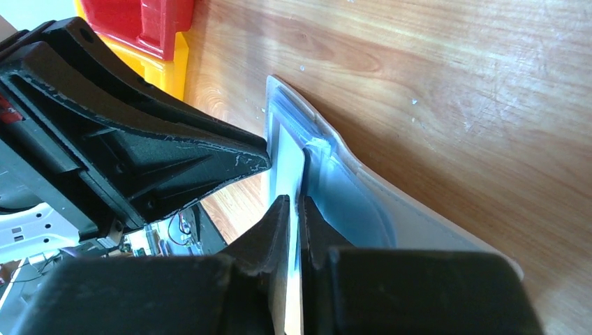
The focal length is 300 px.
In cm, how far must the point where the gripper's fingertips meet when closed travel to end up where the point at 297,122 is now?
4.2

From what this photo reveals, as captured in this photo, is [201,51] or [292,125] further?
[201,51]

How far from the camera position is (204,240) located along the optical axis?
457 millimetres

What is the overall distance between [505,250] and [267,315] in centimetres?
8.3

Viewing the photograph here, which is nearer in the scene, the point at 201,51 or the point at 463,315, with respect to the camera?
the point at 463,315

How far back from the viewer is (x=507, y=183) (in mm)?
91

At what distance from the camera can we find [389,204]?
0.118m

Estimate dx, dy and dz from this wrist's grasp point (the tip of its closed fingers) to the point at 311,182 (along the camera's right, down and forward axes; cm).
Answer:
(1.5, -1.0, 0.2)

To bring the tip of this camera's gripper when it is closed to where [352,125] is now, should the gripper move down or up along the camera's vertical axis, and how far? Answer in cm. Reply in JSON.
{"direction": "up", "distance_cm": 3.7}

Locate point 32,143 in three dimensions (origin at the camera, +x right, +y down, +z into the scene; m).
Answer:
(-0.109, -0.009, 0.124)

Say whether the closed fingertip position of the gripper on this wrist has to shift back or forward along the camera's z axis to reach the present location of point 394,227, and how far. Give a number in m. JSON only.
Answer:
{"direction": "back", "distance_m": 0.031}

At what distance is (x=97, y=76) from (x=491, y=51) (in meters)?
0.166

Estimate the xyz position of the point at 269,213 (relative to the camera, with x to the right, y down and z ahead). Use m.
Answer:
(-0.009, 0.018, 0.115)

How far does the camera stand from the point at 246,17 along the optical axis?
192mm

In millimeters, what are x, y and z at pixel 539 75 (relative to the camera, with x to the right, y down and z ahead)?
(64, -24, 78)

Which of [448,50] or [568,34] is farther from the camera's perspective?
[448,50]

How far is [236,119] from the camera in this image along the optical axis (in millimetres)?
248

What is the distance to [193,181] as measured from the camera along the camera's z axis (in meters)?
0.176

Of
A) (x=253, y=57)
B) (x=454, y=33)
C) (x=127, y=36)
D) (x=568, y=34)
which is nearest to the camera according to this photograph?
(x=568, y=34)

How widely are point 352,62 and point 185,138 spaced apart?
0.089m

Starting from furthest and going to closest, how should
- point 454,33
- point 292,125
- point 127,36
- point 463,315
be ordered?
point 127,36 > point 292,125 > point 454,33 > point 463,315

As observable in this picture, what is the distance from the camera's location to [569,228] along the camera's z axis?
0.081 m

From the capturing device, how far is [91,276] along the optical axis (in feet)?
0.106

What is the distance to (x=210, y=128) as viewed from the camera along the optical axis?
0.567 feet

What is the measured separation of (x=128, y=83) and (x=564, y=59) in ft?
0.567

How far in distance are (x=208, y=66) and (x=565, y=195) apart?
0.259 meters
